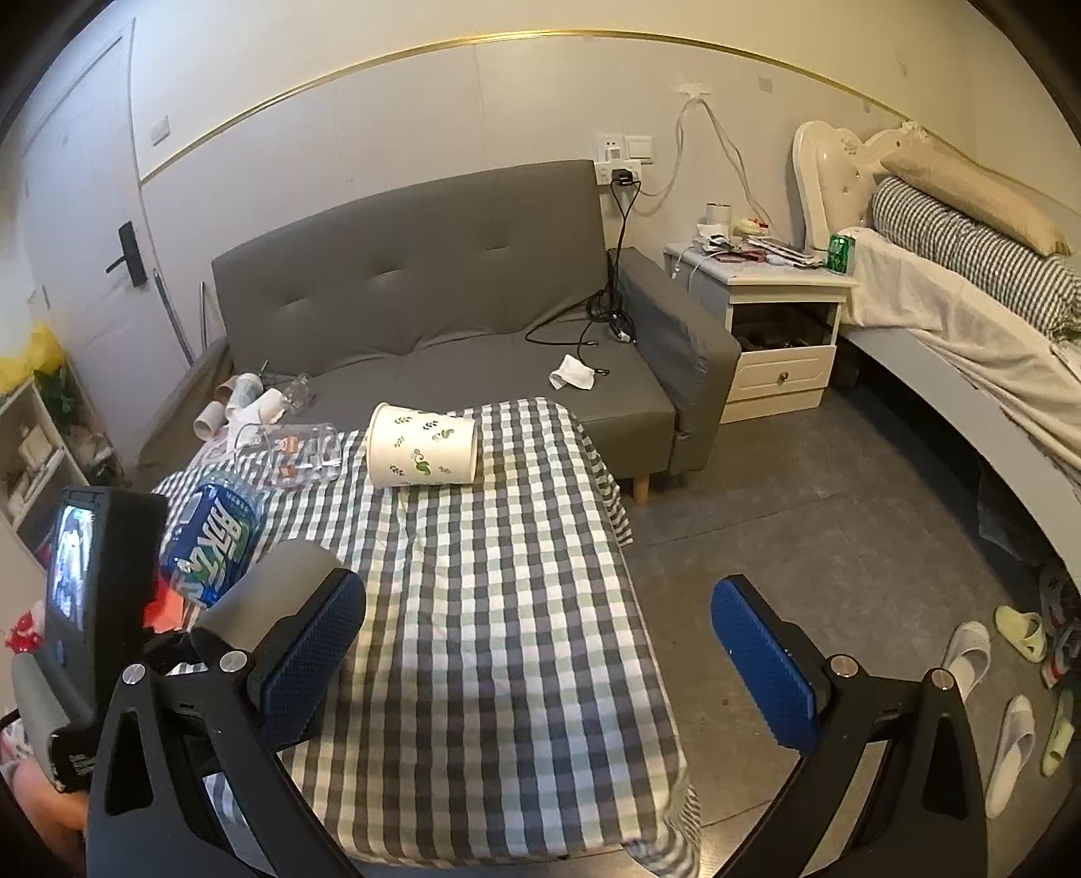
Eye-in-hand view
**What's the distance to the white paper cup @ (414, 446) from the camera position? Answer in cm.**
around 31.0 cm

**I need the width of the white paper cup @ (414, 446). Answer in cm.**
around 5.8 cm

